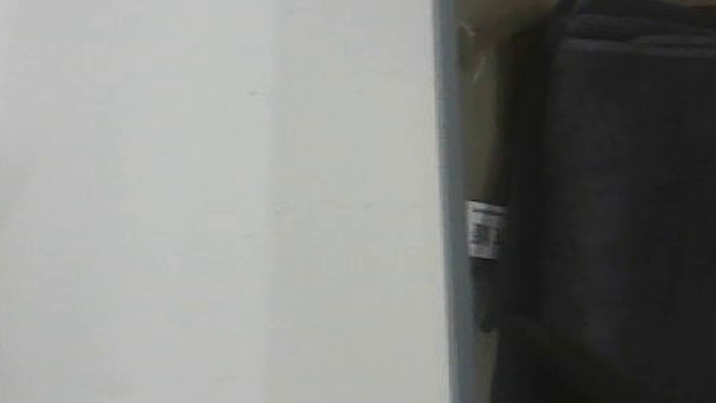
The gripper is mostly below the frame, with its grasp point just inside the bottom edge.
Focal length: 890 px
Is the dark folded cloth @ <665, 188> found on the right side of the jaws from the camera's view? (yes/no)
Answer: Yes
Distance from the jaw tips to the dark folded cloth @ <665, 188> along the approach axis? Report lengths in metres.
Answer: 0.254 m
